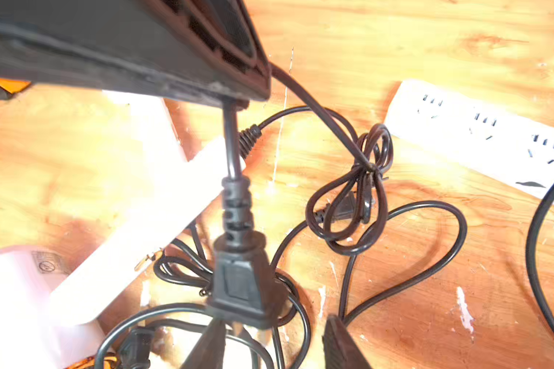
**Question:** Suppose someone mistakenly exchanged the positions of the black plug at column 135, row 347 and the white power strip at column 511, row 147. Would the white power strip at column 511, row 147 end up on the left or right of the black plug at column 135, row 347 from this camera's view?
**Answer:** Left.

**Question:** If a level laser beam moves upward across the image from its bottom, which of the white power strip at column 511, row 147 or the black plug at column 135, row 347 does it cross first?
**Answer:** The black plug.

**Question:** Would it be false to say the black plug at column 135, row 347 is to the left of the white power strip at column 511, row 147 from the camera's view?
**Answer:** No.

